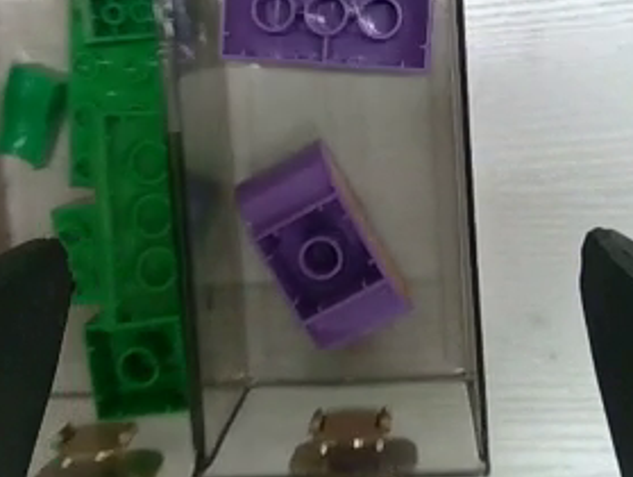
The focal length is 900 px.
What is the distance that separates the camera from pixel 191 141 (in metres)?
0.25

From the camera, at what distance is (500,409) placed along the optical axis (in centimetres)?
30.7

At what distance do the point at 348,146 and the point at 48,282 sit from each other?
6.40 inches

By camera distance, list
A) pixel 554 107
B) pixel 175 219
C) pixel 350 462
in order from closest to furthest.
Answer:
pixel 175 219 < pixel 350 462 < pixel 554 107

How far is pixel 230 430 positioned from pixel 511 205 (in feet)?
0.37

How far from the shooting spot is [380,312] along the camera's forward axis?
28.1 centimetres

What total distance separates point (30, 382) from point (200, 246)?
126 mm

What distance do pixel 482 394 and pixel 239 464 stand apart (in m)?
0.08

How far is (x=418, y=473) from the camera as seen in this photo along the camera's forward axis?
25.7 cm

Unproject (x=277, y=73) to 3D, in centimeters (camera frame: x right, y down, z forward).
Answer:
(-1.2, -5.4, 29.0)

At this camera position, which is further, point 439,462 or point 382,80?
point 382,80

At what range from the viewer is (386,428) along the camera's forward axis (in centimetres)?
27.3

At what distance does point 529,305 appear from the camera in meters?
0.30

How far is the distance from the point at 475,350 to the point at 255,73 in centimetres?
11.6

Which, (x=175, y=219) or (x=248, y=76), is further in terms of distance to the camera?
(x=248, y=76)

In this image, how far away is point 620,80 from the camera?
279 millimetres

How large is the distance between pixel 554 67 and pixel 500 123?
2.5 cm

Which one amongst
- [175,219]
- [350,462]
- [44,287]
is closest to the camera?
[44,287]

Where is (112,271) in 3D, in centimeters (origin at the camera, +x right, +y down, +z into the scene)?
(-6.1, 0.9, 27.5)

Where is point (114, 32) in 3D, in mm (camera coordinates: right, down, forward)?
(-62, -63, 272)

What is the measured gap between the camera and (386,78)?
0.29 meters

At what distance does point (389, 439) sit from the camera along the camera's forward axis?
0.889 ft

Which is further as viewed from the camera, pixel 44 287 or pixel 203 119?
pixel 203 119
